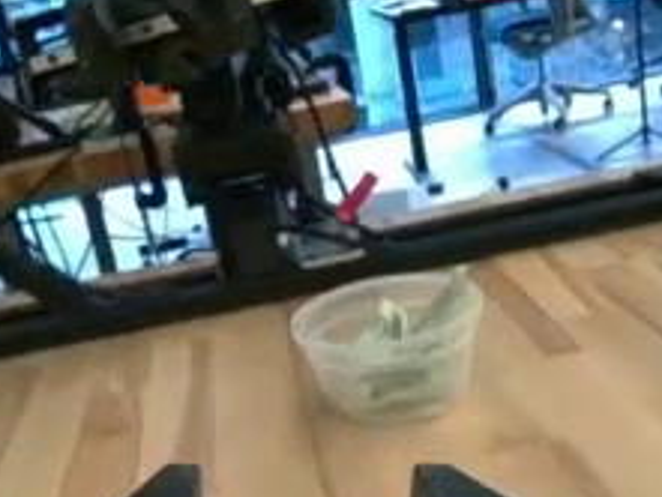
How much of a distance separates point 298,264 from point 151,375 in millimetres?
158

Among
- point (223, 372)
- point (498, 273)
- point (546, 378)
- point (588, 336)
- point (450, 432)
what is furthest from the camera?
point (498, 273)

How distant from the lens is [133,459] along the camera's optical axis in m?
0.537

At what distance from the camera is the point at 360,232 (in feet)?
2.572

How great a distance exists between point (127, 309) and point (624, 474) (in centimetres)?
42.8

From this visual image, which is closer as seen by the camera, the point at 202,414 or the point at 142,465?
the point at 142,465

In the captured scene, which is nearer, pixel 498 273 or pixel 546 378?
pixel 546 378

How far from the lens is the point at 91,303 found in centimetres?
75.2

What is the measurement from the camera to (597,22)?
4530mm

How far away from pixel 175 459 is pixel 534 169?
3.683 metres

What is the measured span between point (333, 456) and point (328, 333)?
8.9cm

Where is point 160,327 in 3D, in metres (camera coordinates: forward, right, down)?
(0.747, -0.134, 0.062)

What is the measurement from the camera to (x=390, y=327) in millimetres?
566

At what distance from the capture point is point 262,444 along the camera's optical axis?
0.529m

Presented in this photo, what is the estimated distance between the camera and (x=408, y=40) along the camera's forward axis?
4496 mm

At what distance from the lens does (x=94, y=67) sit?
55.6 centimetres

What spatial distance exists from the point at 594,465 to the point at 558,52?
430.0cm

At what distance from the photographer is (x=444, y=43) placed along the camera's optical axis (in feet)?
15.048

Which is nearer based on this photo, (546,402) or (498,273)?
(546,402)

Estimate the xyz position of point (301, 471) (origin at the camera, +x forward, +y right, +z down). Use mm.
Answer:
(492, -16, 114)

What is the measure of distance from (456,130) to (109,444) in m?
4.219

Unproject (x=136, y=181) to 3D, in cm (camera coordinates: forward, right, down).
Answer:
(171.0, -34.5, -11.7)

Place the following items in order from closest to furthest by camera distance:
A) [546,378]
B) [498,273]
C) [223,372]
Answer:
[546,378]
[223,372]
[498,273]
